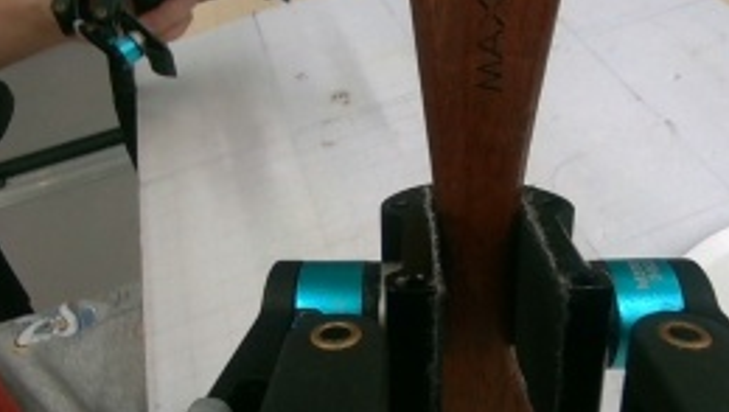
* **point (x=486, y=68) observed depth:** 0.078 metres
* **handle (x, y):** (x=489, y=49)
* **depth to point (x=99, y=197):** 1.413 metres
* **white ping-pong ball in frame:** No
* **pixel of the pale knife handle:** Not in the image
